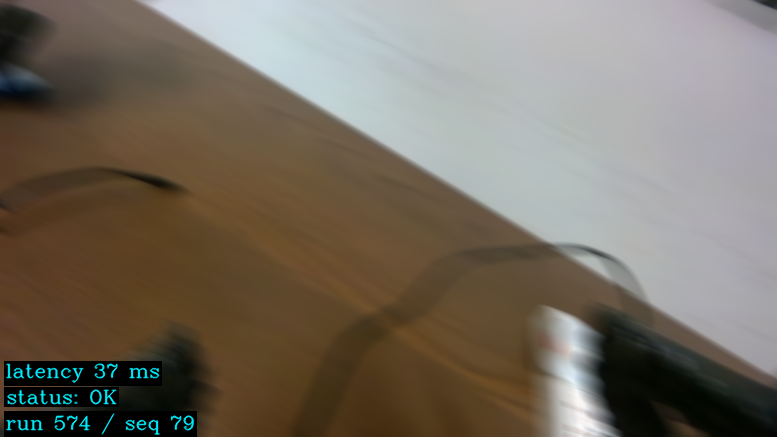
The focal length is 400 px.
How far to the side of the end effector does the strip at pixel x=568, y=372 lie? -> Roughly 0.155 m right.
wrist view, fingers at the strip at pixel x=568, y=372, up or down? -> Needs to go down.
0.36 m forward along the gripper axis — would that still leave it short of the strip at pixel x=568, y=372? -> no
